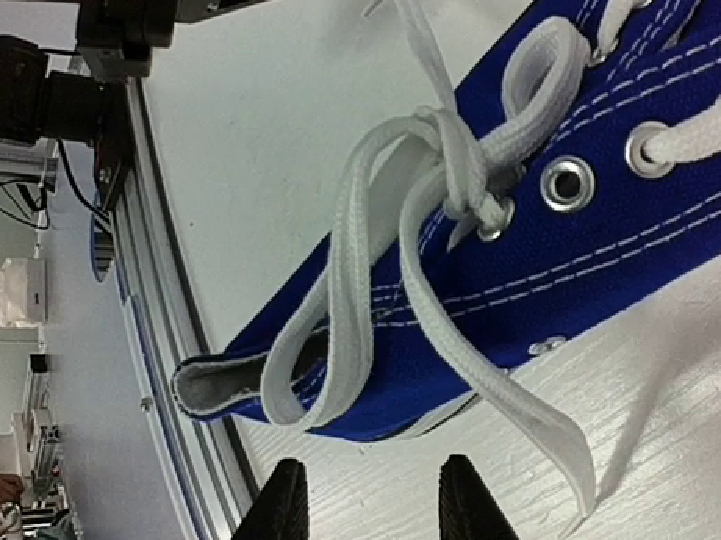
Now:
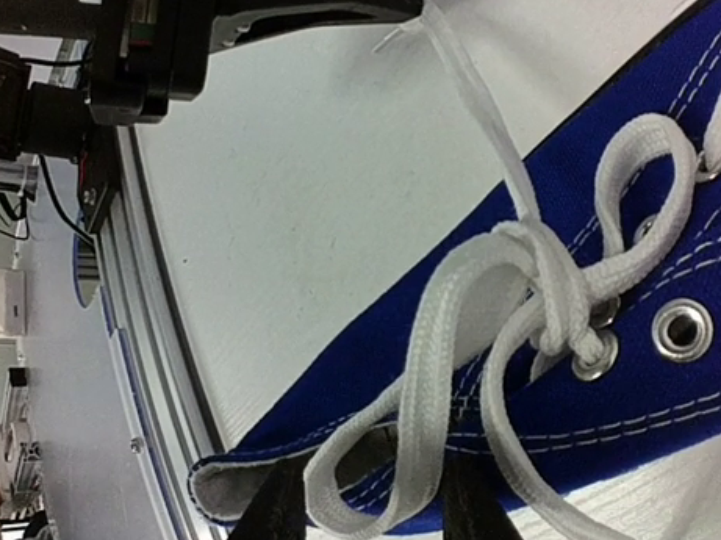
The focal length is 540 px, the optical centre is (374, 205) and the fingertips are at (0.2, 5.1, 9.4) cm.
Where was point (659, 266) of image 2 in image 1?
[549, 135]
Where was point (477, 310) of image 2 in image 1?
[392, 189]
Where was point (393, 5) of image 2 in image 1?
out of view
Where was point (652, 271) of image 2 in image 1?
[545, 140]
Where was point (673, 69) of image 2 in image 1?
out of view
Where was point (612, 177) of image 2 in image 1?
[519, 75]
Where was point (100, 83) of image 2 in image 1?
[84, 27]
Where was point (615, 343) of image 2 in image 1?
[511, 204]
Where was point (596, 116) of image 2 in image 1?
[520, 34]
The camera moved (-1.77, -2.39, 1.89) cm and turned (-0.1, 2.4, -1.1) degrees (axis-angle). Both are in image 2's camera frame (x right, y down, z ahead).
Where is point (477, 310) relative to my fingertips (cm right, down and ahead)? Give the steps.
In image 1: (392, 189)
Lens distortion: small
With the camera's turn undone = (392, 189) rotated by (0.1, -2.4, 1.1) degrees = (370, 188)
Shift in y = 188 - 310 = -122 px
Pixels from centre = 188 - 205 = -17 px
Depth = (focal length × move down - pixels from centre × move ahead) / shift = (540 × (-2.39) - (-17) × 1.89) / (-122) = (-1290.6 - (-32.13)) / (-122) = -1258.47 / (-122) = 10.3 cm
Right of the camera = (x - centre x) × depth / focal length = (477 - 374) × 10.3 / 540 = 2.0 cm
Down from the camera = (y - centre y) × depth / focal length = (310 - 205) × 10.3 / 540 = 2.0 cm
From the fingertips = (right, down, depth) - fingertips = (2.0, 2.0, 10.3) - (0.2, 5.1, 9.4) = (1.8, -3.1, 0.9) cm
Between the fingers? no
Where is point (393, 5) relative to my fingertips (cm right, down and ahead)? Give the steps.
In image 1: out of view, so can't triangulate
Estimated depth ≈ 16.3 cm
Right of the camera ≈ 0.6 cm
Down from the camera ≈ -6.3 cm
From the fingertips = (right, down, depth) - fingertips = (0.6, -6.3, 16.3) - (0.2, 5.1, 9.4) = (0.4, -11.4, 6.9) cm
Between the fingers? no
